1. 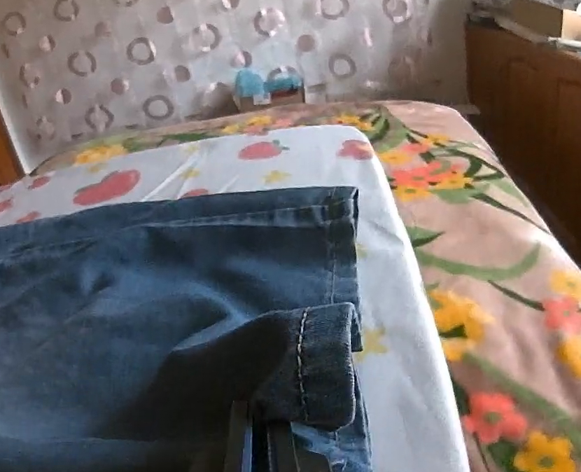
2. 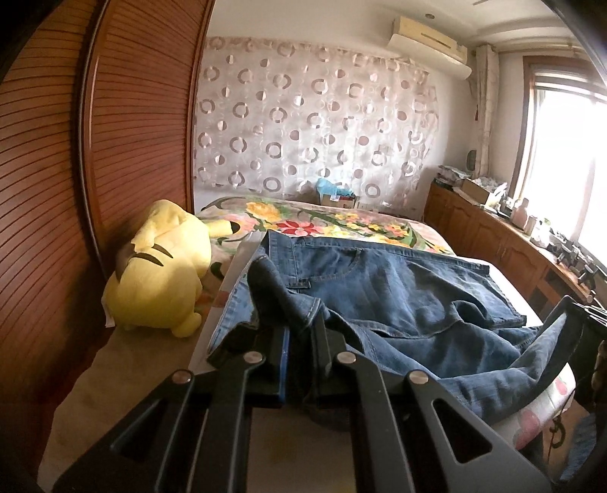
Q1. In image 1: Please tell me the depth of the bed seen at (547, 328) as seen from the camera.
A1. About 51cm

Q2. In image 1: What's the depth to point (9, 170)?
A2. About 200cm

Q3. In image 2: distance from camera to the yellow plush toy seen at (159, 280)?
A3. About 40cm

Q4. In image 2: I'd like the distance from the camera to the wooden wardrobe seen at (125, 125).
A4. About 47cm

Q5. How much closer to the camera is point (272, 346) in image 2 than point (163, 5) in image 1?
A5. 169cm

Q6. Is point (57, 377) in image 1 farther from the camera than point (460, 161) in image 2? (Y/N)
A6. N

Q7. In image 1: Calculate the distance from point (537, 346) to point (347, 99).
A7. About 175cm

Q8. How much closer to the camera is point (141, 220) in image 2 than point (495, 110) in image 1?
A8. 125cm

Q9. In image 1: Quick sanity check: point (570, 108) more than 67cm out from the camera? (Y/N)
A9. Y

